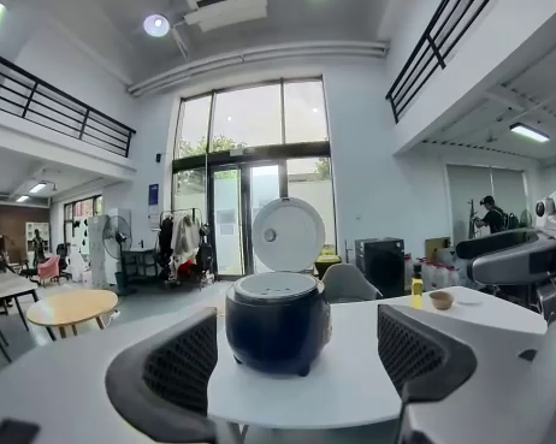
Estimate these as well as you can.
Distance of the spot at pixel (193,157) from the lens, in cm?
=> 528.4 centimetres.
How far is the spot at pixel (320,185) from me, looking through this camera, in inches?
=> 175.9 inches.
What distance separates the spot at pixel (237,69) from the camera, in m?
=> 4.677 metres.
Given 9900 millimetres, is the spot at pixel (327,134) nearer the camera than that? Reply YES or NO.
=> YES.
